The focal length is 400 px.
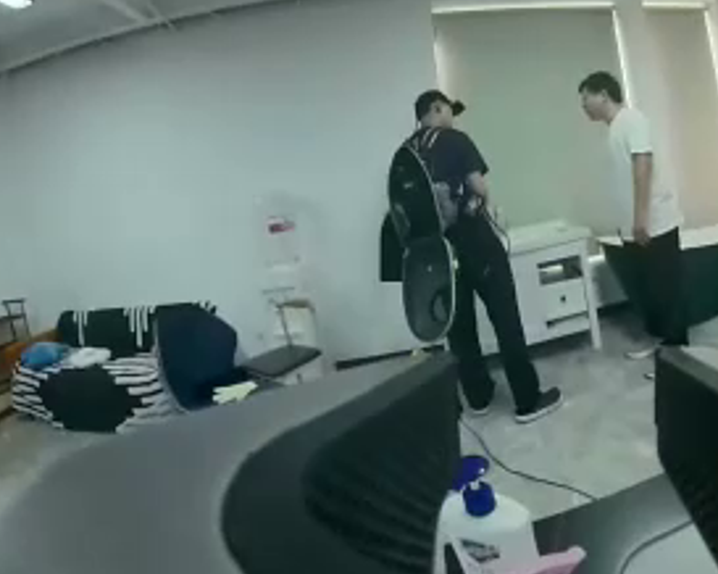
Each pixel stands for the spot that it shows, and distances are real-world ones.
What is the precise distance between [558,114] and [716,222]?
5.431 ft

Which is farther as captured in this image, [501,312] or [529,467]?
[501,312]

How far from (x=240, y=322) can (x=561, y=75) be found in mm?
2929

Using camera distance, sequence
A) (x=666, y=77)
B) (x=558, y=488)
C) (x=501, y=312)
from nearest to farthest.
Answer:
1. (x=558, y=488)
2. (x=501, y=312)
3. (x=666, y=77)

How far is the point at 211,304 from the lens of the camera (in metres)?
3.094

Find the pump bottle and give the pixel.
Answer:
(477, 530)

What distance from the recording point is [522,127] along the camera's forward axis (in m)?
2.510

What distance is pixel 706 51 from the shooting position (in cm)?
195.9

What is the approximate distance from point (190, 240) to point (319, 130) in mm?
1201

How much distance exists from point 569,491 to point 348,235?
1997 mm

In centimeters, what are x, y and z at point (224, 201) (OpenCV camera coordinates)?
(-94.1, -54.2, 292.5)

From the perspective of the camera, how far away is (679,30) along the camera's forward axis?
1.981m

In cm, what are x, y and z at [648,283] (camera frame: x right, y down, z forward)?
(146.1, 6.7, 174.0)

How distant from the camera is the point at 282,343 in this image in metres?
2.687

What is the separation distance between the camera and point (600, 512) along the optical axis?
456mm

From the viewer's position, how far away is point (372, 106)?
261.0 cm

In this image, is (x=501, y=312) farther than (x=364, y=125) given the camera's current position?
No

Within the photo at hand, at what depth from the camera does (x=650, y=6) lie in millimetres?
2002
